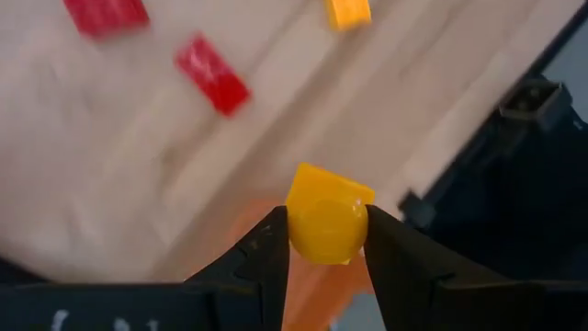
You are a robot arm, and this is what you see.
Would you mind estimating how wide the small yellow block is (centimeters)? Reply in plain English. Measured across, the small yellow block comes to 2.8 cm.
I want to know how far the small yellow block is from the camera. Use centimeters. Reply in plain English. The camera is separated from the small yellow block by 9.5 cm.
